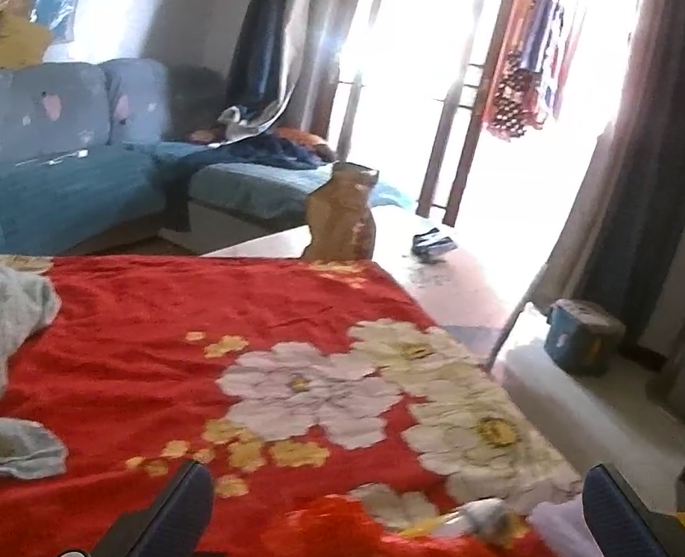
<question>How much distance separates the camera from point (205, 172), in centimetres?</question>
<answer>201</answer>
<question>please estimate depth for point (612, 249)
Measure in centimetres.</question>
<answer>183</answer>
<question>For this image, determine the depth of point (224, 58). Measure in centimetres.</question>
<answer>294</answer>
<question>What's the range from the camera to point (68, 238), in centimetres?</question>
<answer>160</answer>
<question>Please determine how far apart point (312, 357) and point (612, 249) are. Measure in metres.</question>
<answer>1.85</answer>
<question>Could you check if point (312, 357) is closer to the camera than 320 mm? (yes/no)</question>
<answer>no</answer>
